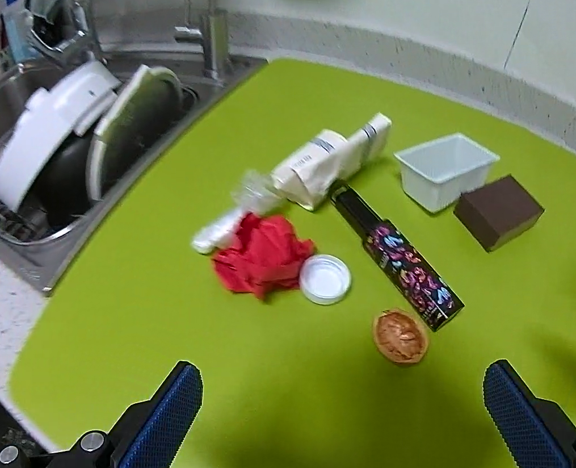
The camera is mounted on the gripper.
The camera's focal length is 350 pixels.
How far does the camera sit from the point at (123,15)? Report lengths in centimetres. Around 52.7 centimetres.
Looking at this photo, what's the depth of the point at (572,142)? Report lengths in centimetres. I'd say 35.8 centimetres.
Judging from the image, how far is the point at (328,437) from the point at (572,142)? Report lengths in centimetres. Straight line: 48.8 centimetres.
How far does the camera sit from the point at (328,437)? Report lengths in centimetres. Depth: 16.8 centimetres.
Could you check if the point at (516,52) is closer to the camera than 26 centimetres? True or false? false
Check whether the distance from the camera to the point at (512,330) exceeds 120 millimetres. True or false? true
